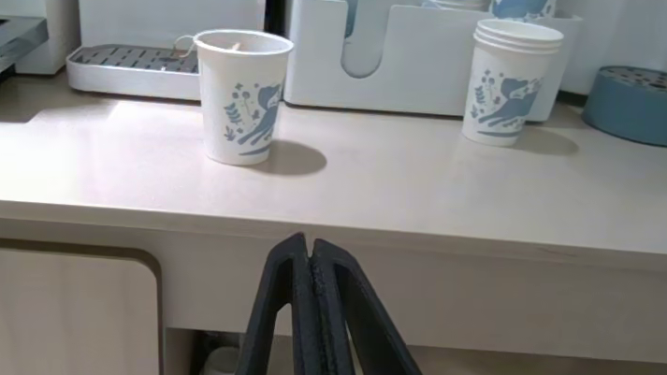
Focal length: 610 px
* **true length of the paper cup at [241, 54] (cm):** 10.8
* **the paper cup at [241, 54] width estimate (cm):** 5.9
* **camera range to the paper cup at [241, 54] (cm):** 42.9
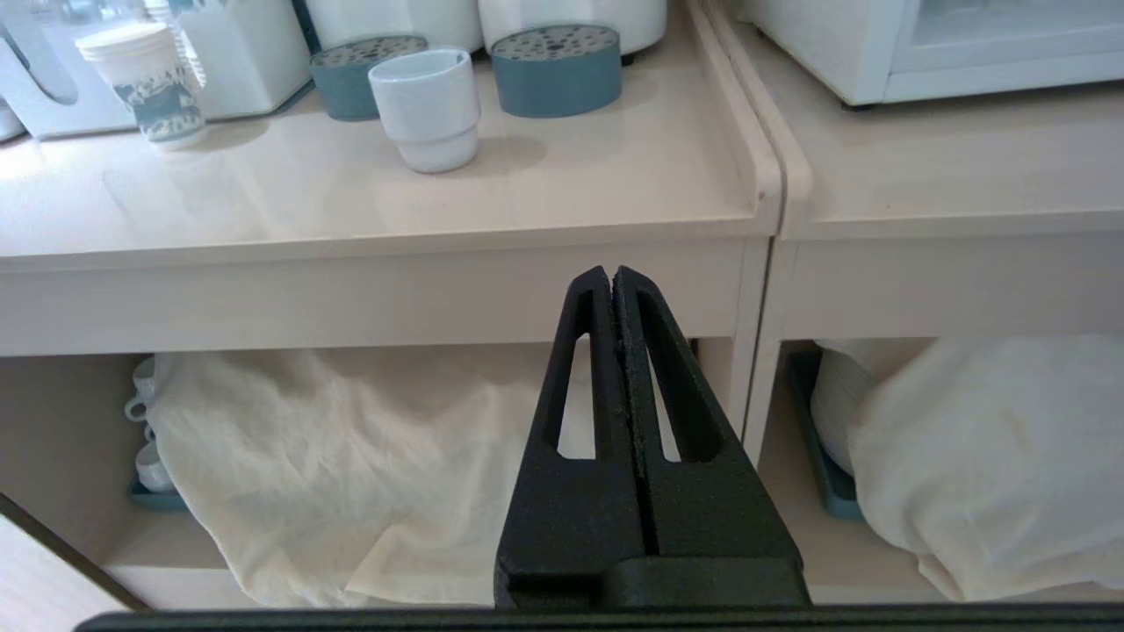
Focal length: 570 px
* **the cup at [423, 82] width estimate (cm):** 7.0
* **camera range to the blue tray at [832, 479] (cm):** 71.2
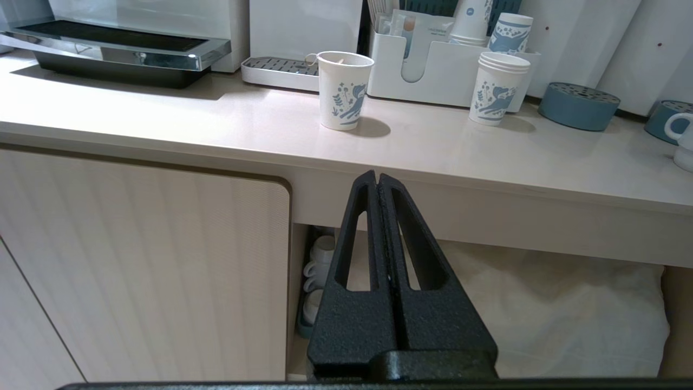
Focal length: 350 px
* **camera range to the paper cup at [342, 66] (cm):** 42.7
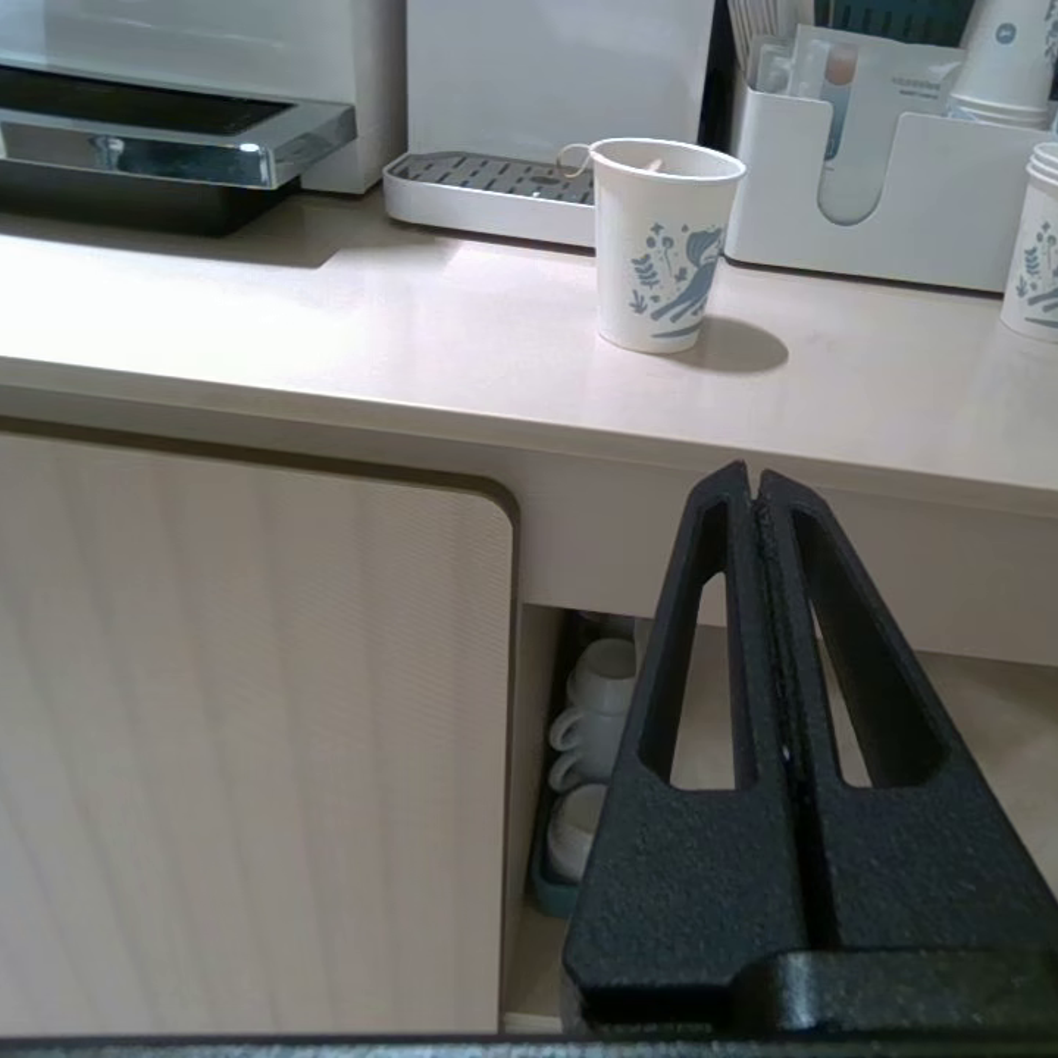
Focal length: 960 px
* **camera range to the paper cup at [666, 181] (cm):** 42.7
